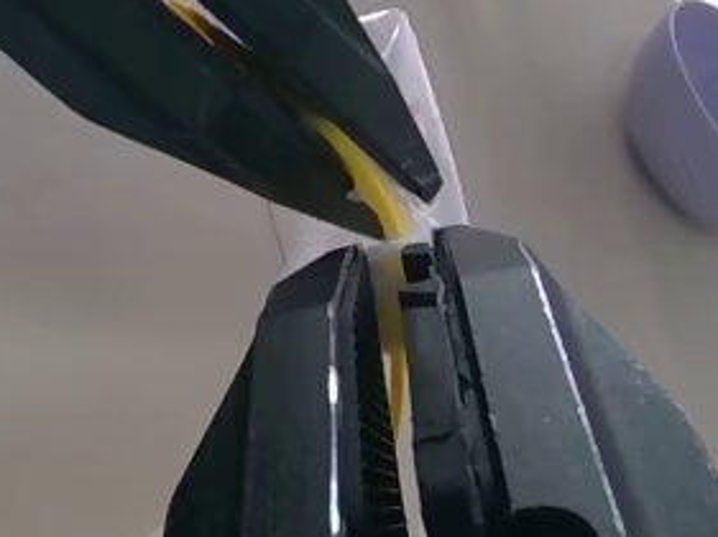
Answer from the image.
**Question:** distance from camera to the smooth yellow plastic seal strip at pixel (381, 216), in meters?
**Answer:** Looks like 0.121 meters.

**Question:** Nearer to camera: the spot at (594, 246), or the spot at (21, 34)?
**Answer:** Should be the spot at (21, 34).

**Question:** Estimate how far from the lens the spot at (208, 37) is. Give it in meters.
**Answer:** It's roughly 0.117 meters from the lens.

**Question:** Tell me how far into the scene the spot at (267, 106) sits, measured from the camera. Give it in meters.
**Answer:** 0.119 meters or so.

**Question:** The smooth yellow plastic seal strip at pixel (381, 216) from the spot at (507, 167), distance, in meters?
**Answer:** roughly 0.337 meters

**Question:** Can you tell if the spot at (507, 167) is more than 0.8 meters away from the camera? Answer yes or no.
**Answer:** no

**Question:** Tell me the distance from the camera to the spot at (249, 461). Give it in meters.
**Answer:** About 0.069 meters from the camera.

